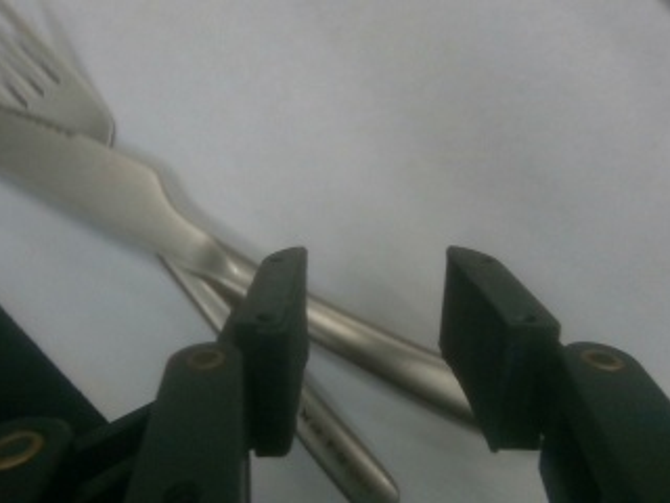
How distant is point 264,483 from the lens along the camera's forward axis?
132 millimetres

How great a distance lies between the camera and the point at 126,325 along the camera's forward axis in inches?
5.29

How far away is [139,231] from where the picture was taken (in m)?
0.137

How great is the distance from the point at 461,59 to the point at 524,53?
21mm

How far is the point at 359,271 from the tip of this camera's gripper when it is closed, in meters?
0.027

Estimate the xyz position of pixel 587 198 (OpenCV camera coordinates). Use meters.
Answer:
(0.081, -0.017, 0.145)

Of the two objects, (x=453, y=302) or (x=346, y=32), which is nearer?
(x=453, y=302)

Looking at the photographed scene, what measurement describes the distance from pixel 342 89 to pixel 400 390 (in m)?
0.095

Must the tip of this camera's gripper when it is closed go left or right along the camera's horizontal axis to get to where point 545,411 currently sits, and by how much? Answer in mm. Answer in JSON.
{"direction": "right", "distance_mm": 24}

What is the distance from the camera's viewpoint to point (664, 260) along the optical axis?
14.3 cm

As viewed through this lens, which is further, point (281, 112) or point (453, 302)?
point (281, 112)

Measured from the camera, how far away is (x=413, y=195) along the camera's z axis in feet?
0.466

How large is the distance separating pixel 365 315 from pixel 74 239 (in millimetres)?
90

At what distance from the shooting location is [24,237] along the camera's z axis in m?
0.135

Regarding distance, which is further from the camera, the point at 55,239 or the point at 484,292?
the point at 55,239

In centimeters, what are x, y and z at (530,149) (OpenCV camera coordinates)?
(6.3, -3.3, 14.5)

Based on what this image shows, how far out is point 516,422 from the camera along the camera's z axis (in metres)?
0.071

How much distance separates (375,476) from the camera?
0.435 feet

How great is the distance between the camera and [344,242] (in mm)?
140

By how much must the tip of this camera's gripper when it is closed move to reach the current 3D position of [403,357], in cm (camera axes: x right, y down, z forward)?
(1.2, 2.5, 2.4)

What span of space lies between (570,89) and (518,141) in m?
0.026

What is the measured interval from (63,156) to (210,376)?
10.9 cm

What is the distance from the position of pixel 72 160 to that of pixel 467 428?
144mm

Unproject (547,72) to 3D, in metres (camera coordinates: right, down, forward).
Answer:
(0.070, -0.059, 0.148)

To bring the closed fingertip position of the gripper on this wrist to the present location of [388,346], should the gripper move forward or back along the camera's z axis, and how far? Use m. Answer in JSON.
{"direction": "forward", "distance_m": 0.025}
